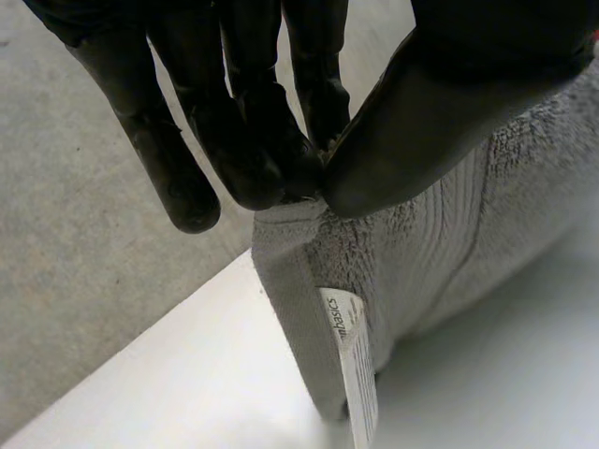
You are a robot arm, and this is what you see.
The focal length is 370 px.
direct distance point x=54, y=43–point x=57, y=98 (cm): 8.7
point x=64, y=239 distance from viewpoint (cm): 58.0
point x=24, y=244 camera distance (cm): 55.0
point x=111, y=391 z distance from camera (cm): 52.5
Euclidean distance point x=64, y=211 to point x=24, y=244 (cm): 7.2
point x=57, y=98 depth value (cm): 57.7
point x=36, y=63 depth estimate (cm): 56.1
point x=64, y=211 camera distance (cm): 58.1
